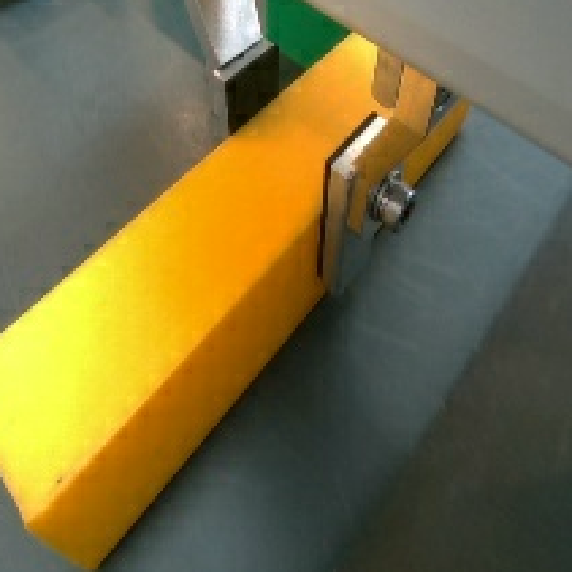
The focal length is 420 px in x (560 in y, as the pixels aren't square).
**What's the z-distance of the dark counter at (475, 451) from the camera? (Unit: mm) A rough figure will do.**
The camera is 109 mm from the dark counter at (475, 451).

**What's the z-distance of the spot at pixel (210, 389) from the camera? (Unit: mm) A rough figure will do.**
The camera is 110 mm from the spot at pixel (210, 389).

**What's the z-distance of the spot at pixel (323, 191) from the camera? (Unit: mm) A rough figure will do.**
The camera is 111 mm from the spot at pixel (323, 191).

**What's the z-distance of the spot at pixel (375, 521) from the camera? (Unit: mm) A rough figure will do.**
The camera is 115 mm from the spot at pixel (375, 521).

